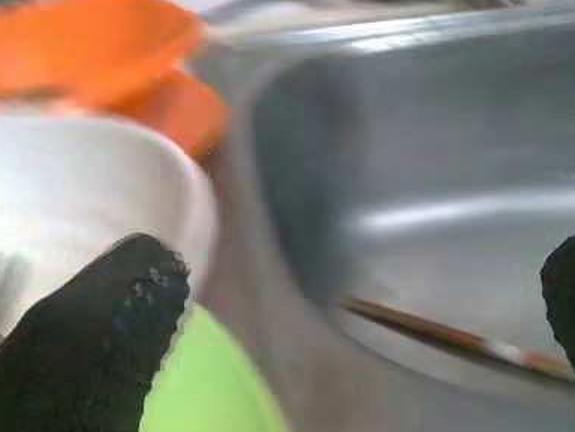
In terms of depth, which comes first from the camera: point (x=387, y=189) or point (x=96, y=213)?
point (x=96, y=213)

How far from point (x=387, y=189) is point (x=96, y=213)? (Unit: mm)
371 millimeters

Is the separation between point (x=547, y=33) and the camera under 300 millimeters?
no

